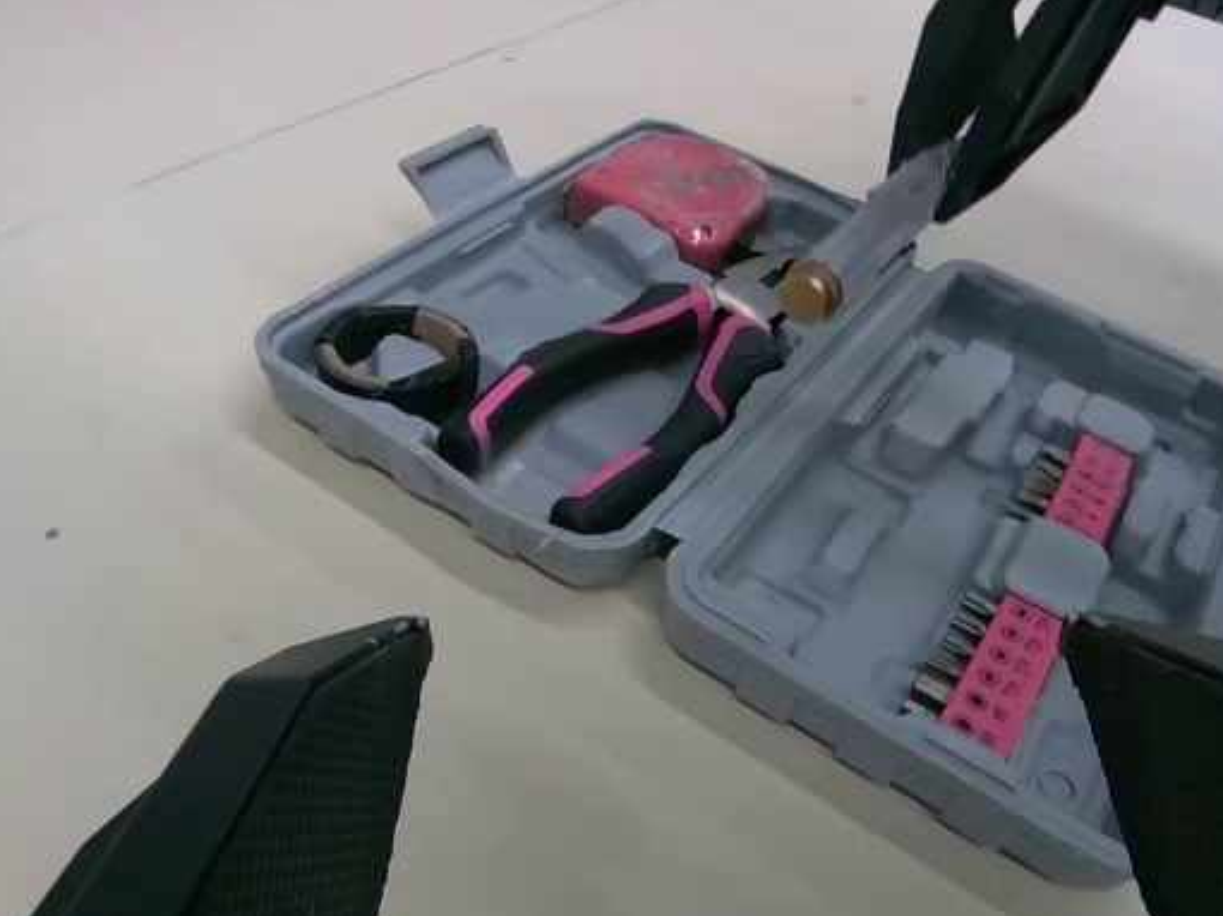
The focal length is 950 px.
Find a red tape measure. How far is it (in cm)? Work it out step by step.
Location: (667, 185)
Opposite edges: (594, 163), (760, 225)
Apparent size = sqrt((760 - 594)^2 + (225 - 163)^2) = 177 px
True size: about 6.1 cm
Depth = focal length * true size / apparent size = 950 * 6.1 / 177 = 32.7 cm
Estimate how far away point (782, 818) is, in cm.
19.0
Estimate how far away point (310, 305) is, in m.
0.251
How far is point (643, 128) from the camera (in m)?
0.348
